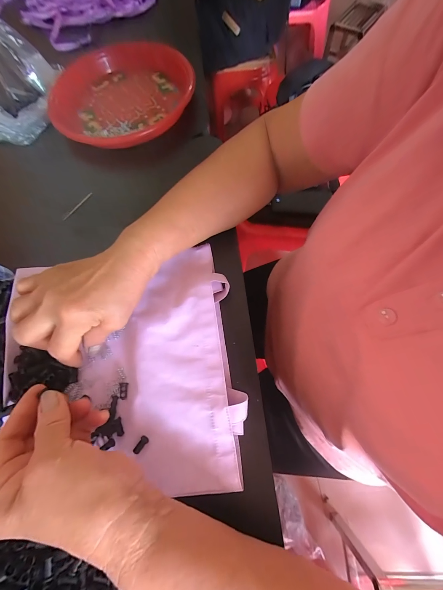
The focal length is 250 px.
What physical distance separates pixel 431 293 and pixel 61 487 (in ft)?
0.89

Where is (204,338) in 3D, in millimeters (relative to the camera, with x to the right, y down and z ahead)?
(-18, 46, 260)

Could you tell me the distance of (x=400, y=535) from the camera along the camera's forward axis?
0.75 meters

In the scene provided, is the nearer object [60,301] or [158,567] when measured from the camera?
[158,567]

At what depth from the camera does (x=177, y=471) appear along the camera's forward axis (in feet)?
0.76

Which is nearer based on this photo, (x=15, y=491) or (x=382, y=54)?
(x=15, y=491)

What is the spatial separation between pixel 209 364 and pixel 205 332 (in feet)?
0.11

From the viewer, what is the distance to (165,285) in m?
0.29

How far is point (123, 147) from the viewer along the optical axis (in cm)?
38.1

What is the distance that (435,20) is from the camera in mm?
153

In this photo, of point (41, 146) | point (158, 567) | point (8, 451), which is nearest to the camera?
point (158, 567)

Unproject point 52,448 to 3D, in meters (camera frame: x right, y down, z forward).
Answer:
(-0.116, 0.105, 0.169)

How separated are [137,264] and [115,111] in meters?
0.34

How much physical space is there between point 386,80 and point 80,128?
41.7cm

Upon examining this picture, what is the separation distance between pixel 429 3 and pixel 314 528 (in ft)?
3.66

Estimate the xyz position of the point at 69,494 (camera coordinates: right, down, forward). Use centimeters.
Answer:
(-9.4, 12.4, 15.3)

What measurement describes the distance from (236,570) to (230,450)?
0.07 metres

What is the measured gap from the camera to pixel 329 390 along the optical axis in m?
0.26

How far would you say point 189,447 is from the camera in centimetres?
23.3

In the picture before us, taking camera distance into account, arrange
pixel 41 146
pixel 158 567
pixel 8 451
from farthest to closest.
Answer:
pixel 41 146 > pixel 8 451 > pixel 158 567

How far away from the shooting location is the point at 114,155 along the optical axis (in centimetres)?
39.3

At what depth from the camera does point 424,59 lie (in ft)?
0.53
